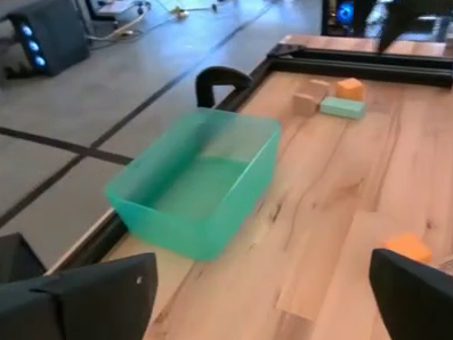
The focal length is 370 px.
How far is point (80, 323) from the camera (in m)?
0.066
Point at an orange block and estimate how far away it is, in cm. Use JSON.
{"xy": [348, 89], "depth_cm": 56.1}
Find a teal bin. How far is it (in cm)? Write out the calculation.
Position in the image: (184, 194)
Opposite edges: (143, 239), (264, 119)
Size in the image = √((264 − 143)² + (239 − 119)²) = 170 px
True size ≈ 19.9 cm
Depth = focal length × true size ÷ size in the image = 370 × 19.9 ÷ 170 = 43.3 cm
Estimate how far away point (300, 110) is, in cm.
56.7
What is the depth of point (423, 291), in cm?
8.1
